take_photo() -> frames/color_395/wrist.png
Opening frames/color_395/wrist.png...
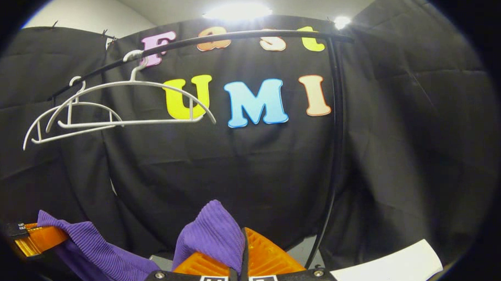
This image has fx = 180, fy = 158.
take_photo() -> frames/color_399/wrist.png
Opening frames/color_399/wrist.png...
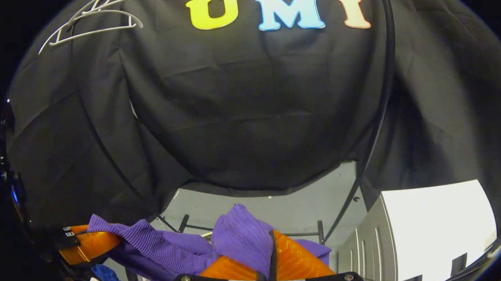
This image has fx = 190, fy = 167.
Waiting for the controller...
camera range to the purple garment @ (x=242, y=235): 10.9 cm.
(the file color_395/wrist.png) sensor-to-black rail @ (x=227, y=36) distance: 29.1 cm.
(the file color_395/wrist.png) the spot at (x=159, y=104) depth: 99.7 cm.
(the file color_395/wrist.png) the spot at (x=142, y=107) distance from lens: 98.5 cm.
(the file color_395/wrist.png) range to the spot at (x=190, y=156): 96.4 cm.
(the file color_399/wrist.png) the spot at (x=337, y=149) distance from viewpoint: 106.6 cm.
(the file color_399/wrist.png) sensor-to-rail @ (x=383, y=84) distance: 26.5 cm.
